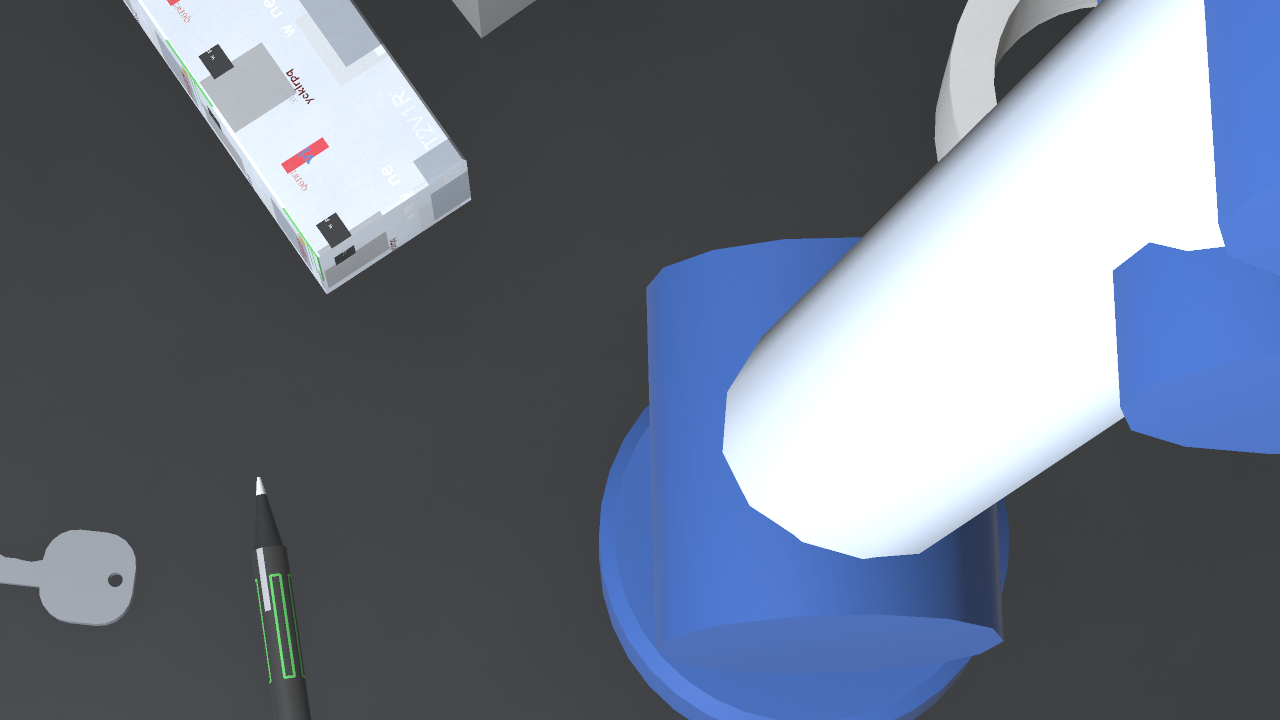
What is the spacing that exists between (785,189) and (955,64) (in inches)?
2.68

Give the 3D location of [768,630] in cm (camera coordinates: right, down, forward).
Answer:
(3.0, 6.3, 88.3)

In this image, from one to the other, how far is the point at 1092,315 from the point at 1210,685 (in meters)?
0.367

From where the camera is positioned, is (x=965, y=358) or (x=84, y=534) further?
(x=84, y=534)

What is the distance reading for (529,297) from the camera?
1050 mm

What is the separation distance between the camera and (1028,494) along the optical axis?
1.038 meters

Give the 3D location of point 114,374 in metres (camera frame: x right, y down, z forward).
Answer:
(-0.145, 0.004, 1.044)

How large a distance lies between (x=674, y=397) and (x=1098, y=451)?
0.185 metres

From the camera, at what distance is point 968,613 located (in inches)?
34.68

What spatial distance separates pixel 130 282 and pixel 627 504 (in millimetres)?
158

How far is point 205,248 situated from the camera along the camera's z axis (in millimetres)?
1053

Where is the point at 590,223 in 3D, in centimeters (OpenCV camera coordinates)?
(-1.4, -3.8, 105.5)

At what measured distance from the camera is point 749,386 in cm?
86.4

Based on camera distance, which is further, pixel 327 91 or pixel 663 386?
pixel 327 91

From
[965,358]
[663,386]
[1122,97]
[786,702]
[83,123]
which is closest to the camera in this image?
[1122,97]

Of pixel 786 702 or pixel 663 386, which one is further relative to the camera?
pixel 786 702

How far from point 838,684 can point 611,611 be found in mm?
65

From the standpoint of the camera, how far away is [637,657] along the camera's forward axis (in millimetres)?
1002

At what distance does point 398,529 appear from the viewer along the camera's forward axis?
1.034 m

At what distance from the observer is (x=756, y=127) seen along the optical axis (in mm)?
1063

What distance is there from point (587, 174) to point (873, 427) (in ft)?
0.933

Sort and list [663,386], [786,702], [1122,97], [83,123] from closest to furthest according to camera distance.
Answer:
[1122,97], [663,386], [786,702], [83,123]

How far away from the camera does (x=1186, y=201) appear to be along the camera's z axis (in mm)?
623
